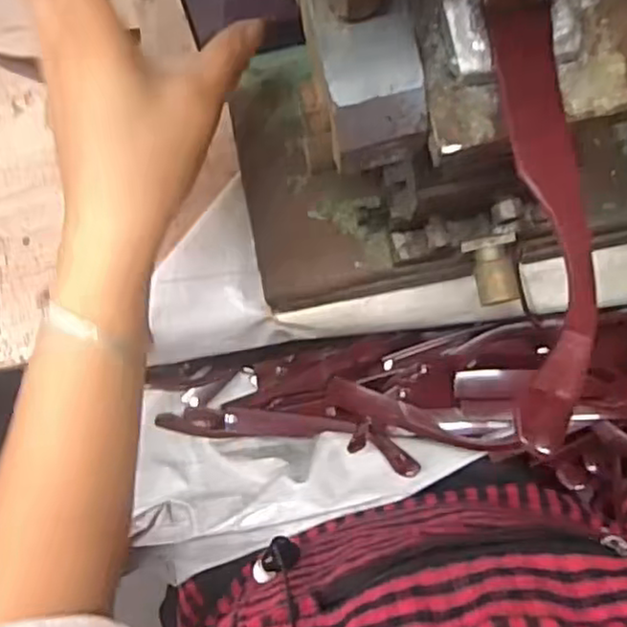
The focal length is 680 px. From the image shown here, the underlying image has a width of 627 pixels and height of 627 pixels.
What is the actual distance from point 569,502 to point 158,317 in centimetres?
29.2

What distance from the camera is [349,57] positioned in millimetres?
236

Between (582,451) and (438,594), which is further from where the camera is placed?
(582,451)

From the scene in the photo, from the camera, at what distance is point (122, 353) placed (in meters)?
0.322

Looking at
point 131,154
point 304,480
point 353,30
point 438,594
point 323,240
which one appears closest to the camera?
point 353,30

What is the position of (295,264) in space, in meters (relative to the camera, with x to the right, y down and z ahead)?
(-0.011, -0.027, 0.395)

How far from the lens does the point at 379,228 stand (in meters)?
0.387

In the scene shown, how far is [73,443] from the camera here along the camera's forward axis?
1.024 ft

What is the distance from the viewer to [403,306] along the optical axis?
0.433 m

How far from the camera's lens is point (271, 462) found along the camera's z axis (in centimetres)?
48.0

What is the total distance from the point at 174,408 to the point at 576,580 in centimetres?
36.4

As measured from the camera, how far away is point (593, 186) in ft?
1.296

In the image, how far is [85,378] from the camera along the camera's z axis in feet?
1.016

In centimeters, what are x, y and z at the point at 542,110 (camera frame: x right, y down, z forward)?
(7.0, -6.2, 22.5)

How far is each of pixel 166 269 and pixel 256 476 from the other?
0.529ft

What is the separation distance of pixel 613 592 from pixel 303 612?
0.397ft

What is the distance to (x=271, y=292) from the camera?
1.307 feet

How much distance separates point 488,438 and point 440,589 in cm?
20.3

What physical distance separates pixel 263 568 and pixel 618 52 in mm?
267

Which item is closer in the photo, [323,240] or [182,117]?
[182,117]

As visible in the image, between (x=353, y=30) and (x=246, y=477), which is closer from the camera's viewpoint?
(x=353, y=30)

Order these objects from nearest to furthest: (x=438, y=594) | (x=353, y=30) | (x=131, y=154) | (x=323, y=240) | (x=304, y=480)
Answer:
(x=353, y=30) < (x=438, y=594) < (x=131, y=154) < (x=323, y=240) < (x=304, y=480)

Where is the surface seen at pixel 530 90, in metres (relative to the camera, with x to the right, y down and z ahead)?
(0.067, -0.069, 0.226)
